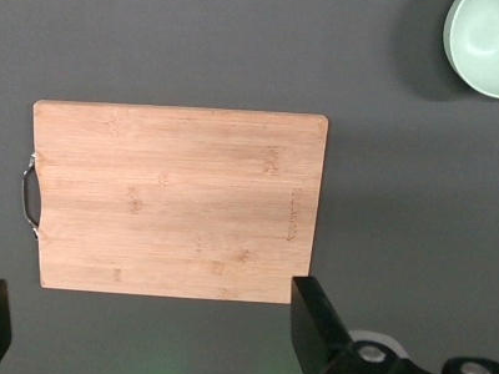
**Question:** How far does the hand need to go straight ahead to be even with the cutting board at [179, 195]? Use a full sentence.
**Answer:** Measured along the approach axis, the fingertips are short of the cutting board at [179, 195] by 401 mm.

**Question:** For alignment with the cutting board at [179, 195], what lateral step should the arm take? Use a full sentence.
**Answer:** In the left-right direction, the cutting board at [179, 195] is displaced from the claw by 6 mm right.

